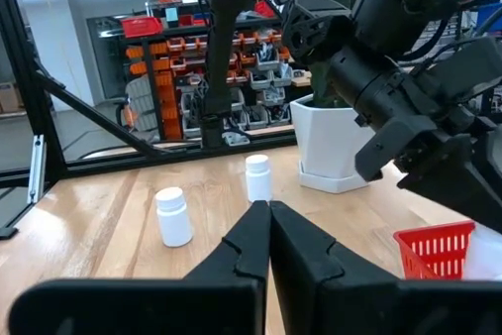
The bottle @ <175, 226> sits 42 centimeters from the camera.
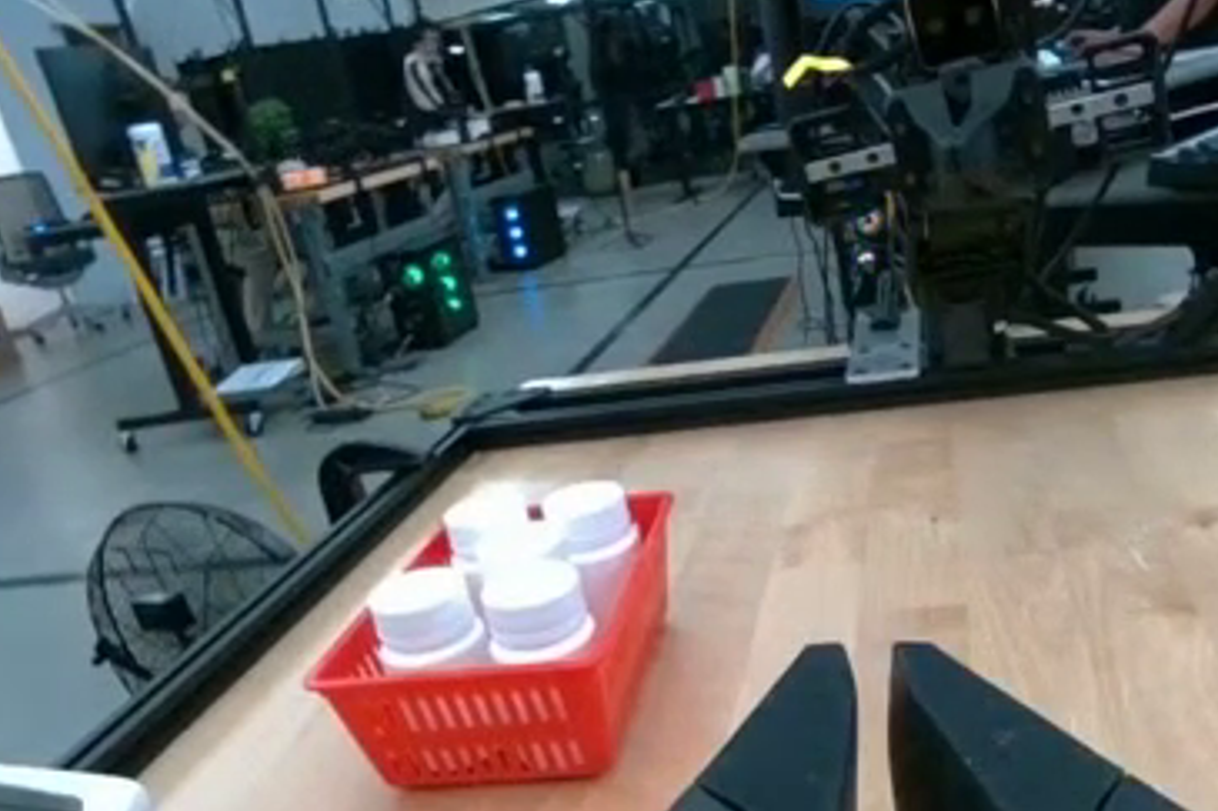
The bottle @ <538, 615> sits 39 centimeters from the camera.
